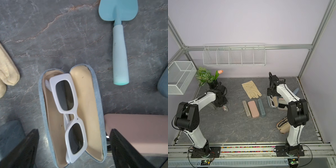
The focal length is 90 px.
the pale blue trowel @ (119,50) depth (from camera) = 16.8 centimetres.
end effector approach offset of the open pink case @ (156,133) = 2.5 centimetres.
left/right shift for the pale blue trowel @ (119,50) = Right: 8.2 centimetres.
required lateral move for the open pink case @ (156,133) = Right.
